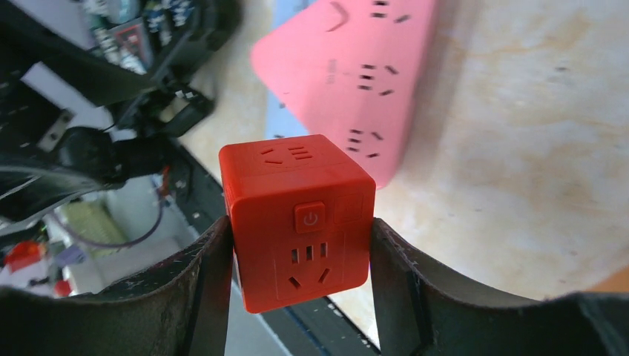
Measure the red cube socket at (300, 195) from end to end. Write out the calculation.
Real size ~ 7.7 cm
Opposite edges: (290, 138), (318, 296)
Size in the image = sqrt((318 - 290)**2 + (296 - 138)**2) = 160 px
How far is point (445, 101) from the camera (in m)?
0.207
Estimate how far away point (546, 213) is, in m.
0.182
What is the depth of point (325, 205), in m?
0.125
